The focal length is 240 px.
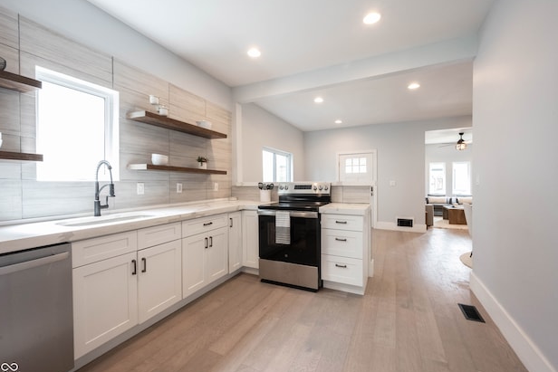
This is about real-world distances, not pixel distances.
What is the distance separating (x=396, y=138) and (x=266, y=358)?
5.72 metres

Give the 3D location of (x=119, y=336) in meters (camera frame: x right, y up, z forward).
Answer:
(-1.12, -1.06, 1.68)

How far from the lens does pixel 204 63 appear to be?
117 inches

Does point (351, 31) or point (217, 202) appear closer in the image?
point (351, 31)

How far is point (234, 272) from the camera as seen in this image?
2914 mm

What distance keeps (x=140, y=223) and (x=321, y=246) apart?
5.53ft

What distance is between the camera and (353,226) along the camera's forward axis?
2.36 m

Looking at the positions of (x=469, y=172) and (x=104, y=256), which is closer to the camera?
(x=104, y=256)

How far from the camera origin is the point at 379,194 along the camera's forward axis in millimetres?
5966

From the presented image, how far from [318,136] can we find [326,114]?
1.59 m

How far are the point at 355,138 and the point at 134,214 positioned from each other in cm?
557

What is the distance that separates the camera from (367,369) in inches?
57.0

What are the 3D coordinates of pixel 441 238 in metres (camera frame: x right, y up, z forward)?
(3.37, -1.09, 4.84)

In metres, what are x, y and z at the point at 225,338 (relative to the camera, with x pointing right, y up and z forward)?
(-0.40, -1.13, 1.75)

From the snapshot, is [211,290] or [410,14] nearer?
[410,14]

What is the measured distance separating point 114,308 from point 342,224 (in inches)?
77.8

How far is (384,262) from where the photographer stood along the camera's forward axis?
3409mm

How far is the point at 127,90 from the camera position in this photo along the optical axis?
223 centimetres

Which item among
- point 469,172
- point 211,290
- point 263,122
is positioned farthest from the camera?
point 469,172

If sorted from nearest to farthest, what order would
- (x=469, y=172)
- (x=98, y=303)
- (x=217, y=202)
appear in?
1. (x=98, y=303)
2. (x=217, y=202)
3. (x=469, y=172)

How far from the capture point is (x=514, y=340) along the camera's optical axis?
62.3 inches

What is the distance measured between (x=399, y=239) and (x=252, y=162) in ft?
11.1

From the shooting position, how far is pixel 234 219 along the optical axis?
9.17 ft
